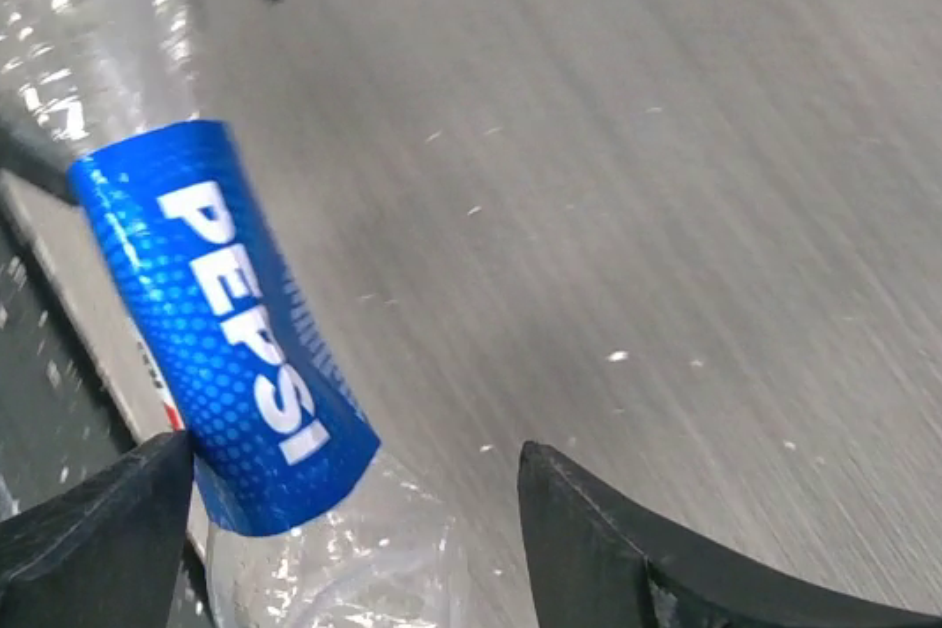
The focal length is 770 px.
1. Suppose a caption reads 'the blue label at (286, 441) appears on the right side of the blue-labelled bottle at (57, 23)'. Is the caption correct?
yes
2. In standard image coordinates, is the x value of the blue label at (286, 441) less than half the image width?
yes
